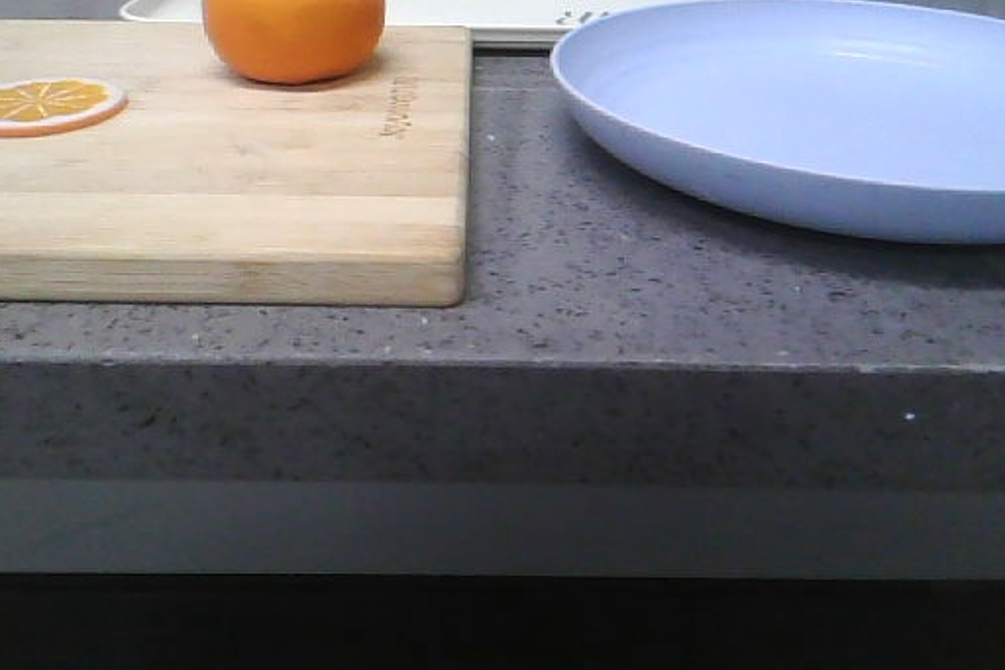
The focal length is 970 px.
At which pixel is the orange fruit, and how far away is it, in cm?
(283, 4), 36.2 cm
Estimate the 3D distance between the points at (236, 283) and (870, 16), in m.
0.334
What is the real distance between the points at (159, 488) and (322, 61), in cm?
17.0
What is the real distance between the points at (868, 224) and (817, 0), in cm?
21.9
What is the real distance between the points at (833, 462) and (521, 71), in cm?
27.8
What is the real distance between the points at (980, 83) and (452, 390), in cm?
29.7
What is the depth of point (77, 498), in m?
0.285
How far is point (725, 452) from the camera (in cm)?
25.3
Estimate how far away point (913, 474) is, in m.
0.253
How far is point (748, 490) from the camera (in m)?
0.283
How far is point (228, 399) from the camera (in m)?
0.248
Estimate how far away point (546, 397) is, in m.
0.247
